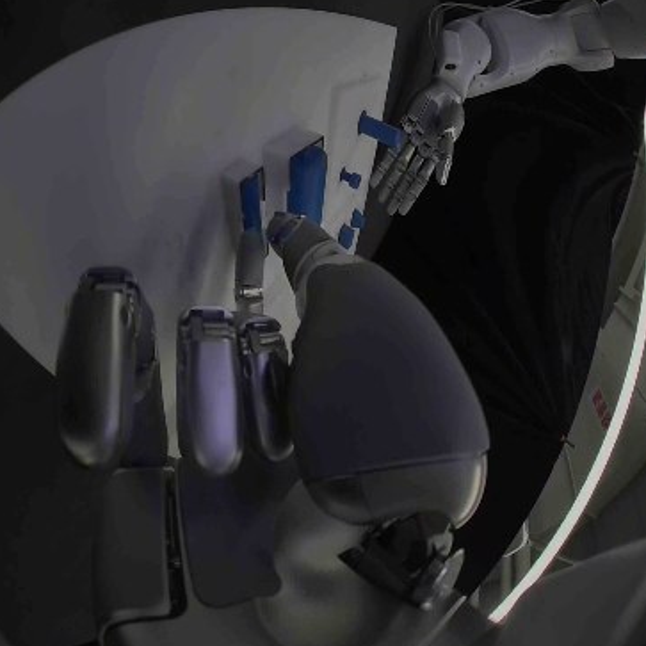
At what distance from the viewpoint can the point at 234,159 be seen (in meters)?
0.119

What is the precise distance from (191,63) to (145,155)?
0.040m

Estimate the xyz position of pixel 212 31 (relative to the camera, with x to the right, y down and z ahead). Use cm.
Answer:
(-4.8, -10.6, 6.7)

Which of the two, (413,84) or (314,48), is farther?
(413,84)

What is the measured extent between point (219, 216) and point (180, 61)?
7.6 cm

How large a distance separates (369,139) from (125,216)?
1.013ft

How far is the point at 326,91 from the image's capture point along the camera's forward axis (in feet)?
0.526

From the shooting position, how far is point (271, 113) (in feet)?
0.411

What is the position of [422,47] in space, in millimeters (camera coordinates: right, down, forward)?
(224, -440, 338)

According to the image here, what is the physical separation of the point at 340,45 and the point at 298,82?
0.062m

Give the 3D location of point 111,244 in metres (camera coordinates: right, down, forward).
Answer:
(-0.093, -0.025, 0.077)

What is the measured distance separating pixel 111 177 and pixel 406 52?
1.439ft

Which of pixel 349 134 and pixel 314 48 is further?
pixel 349 134

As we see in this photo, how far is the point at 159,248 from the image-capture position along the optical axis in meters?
0.102

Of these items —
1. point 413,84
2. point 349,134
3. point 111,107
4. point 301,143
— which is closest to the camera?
point 111,107

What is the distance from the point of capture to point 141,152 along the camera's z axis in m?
0.071

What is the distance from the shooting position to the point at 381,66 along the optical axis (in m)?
0.223

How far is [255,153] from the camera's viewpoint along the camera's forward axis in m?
0.130

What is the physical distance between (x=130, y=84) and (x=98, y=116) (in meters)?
0.016

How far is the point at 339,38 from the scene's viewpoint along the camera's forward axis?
0.139m

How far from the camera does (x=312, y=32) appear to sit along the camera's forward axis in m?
0.115

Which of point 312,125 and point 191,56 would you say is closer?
point 191,56

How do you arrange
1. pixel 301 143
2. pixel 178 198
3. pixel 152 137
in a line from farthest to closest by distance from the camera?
pixel 301 143
pixel 178 198
pixel 152 137
